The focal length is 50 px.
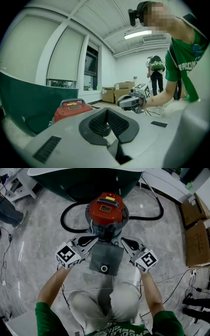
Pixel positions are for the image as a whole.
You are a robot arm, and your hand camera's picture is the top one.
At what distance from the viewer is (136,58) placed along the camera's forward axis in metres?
2.43

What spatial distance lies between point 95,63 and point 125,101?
2154mm

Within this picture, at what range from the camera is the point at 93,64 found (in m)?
1.97

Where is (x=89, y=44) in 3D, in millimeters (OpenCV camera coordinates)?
(-673, -1573, 1663)

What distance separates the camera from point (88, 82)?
1.81m

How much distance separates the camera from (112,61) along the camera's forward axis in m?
2.72

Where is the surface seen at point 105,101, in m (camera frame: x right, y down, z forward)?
(-0.019, 0.646, 1.679)

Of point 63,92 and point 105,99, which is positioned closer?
point 63,92

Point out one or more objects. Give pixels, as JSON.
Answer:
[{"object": "red lid", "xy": [73, 108]}]

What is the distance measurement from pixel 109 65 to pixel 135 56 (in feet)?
5.59

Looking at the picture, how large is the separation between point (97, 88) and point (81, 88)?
0.68 metres

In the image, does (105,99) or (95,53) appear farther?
(95,53)

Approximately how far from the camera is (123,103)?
0.19 metres

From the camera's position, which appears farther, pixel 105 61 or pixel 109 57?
pixel 109 57

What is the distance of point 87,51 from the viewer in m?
1.69

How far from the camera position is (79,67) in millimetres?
1319

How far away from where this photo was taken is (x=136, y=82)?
7.862 ft

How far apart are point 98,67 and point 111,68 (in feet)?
2.53
